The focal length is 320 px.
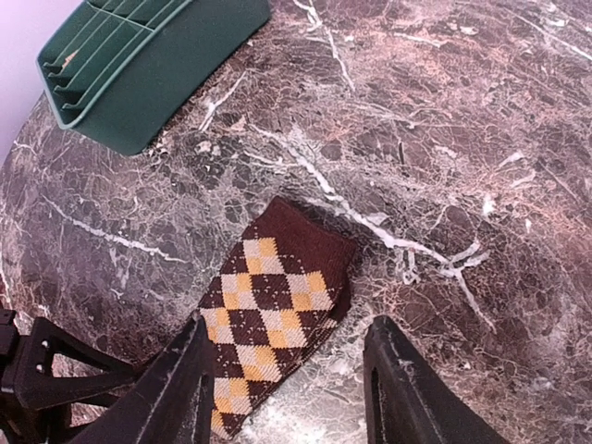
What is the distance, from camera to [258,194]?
0.230 metres

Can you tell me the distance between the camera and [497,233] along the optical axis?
16.9 cm

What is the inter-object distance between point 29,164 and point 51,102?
23.3 cm

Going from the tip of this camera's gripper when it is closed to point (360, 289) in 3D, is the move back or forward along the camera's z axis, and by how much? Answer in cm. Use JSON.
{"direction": "forward", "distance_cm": 10.8}

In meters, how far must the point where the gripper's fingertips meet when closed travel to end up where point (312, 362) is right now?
0.120

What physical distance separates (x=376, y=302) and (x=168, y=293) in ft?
0.509

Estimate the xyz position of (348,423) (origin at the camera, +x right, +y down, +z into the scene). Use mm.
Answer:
(38, 123, 167)

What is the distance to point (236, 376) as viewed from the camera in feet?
0.598

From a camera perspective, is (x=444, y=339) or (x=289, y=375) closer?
(x=444, y=339)

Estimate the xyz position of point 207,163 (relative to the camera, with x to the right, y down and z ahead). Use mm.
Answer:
(-65, -49, 254)

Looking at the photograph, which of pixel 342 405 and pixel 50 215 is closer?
pixel 342 405

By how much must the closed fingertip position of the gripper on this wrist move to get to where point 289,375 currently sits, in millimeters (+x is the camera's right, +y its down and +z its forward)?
(0, 66, 103)

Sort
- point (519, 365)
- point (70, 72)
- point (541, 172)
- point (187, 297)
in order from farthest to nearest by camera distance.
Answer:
1. point (70, 72)
2. point (187, 297)
3. point (541, 172)
4. point (519, 365)

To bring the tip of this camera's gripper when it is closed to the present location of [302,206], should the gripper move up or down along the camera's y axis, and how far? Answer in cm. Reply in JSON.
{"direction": "up", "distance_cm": 4.1}

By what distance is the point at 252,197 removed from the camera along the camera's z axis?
23.1 centimetres

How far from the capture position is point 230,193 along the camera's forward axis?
0.238 metres

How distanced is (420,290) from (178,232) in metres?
0.183

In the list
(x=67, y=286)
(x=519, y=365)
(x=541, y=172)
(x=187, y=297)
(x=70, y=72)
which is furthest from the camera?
(x=70, y=72)

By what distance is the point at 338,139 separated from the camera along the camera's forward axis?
0.222 metres

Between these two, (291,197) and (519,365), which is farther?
(291,197)

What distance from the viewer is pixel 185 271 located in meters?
0.233

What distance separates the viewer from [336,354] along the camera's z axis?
0.597ft

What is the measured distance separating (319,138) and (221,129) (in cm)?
8.8

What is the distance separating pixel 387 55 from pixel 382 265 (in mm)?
171

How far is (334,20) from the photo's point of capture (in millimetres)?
258

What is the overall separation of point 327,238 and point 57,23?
0.692m

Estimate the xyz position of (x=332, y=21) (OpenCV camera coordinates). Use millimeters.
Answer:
(44, -191, 258)
